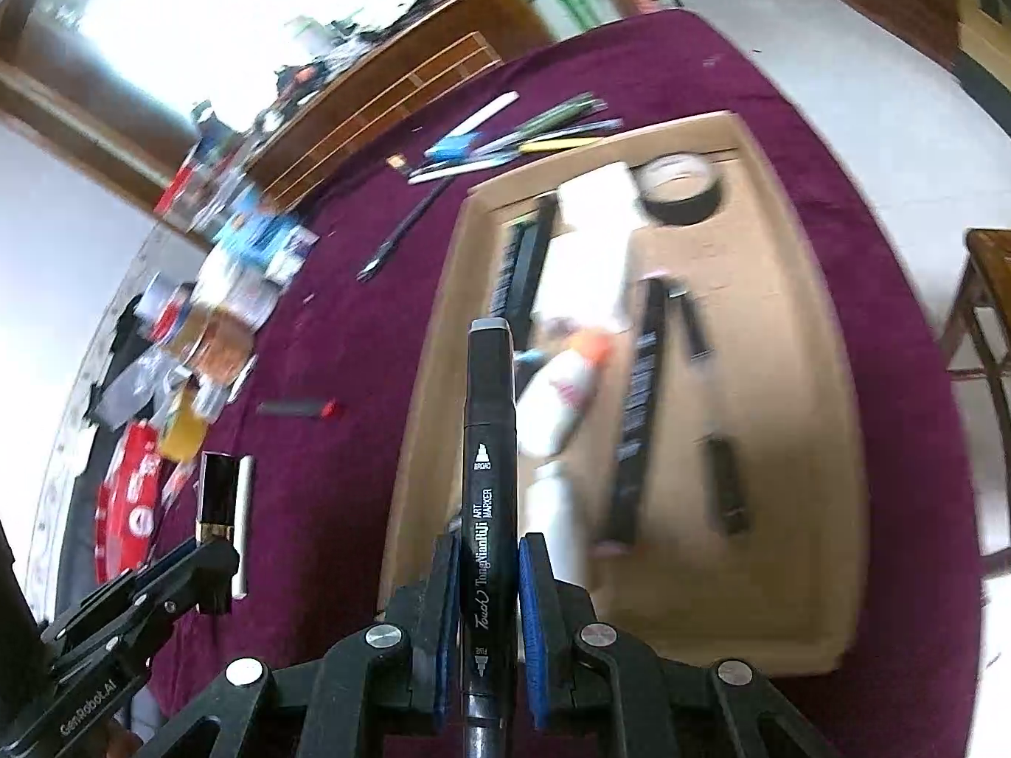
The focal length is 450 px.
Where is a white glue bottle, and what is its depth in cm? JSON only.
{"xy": [558, 394], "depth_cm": 21.8}
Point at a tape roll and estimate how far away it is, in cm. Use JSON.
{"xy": [661, 178], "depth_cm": 24.7}
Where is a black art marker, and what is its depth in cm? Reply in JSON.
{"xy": [488, 433], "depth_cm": 12.5}
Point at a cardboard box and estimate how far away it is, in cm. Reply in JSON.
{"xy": [771, 597], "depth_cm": 14.5}
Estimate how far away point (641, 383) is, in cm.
19.9
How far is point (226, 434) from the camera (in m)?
0.506
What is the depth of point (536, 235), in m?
0.284
